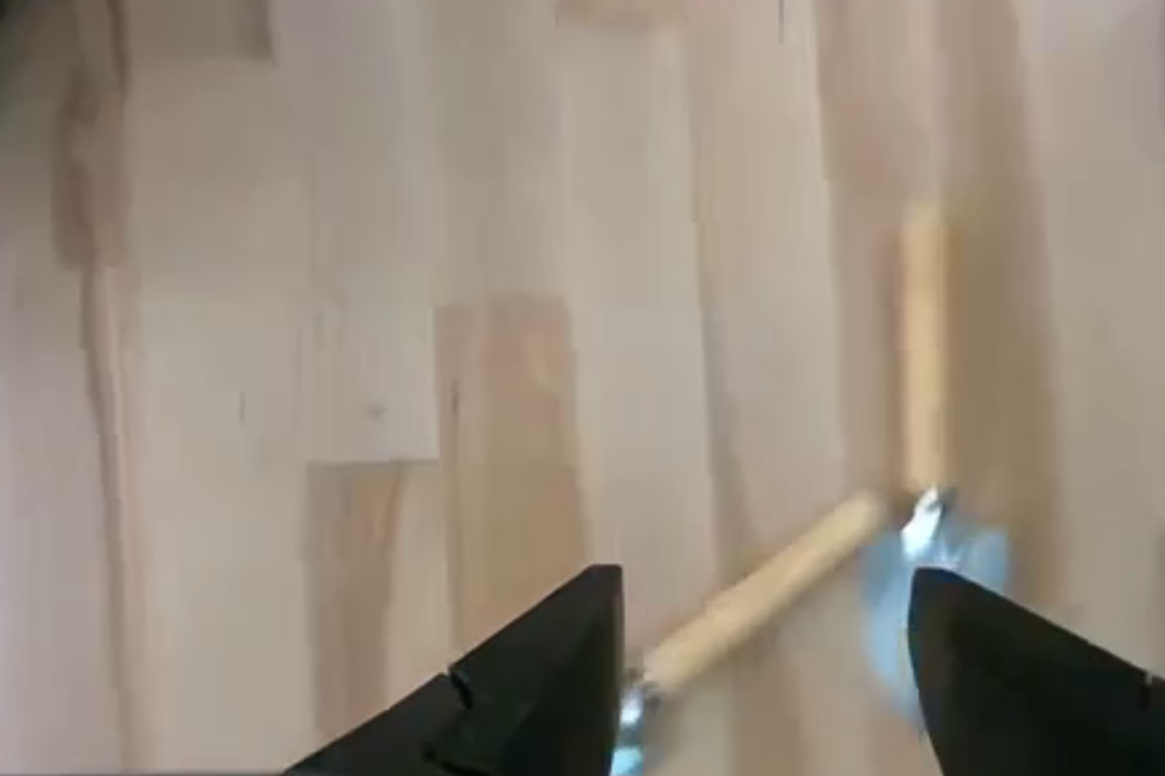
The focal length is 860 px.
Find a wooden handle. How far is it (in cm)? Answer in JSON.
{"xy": [753, 602], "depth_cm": 27.3}
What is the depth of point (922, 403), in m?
0.286
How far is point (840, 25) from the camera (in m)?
0.293
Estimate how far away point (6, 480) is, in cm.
25.3
